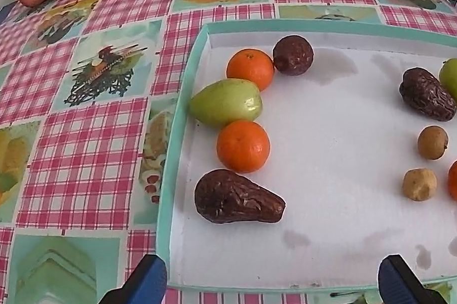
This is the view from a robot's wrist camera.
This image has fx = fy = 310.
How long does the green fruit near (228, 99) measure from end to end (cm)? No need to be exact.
5 centimeters
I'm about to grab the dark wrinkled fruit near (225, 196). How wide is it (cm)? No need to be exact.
3 centimeters
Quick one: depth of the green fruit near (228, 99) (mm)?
202 millimeters
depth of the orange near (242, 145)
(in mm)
191 millimeters
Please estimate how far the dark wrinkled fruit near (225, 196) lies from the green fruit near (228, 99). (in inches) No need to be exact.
3 inches
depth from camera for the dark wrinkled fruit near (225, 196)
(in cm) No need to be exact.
18 centimeters
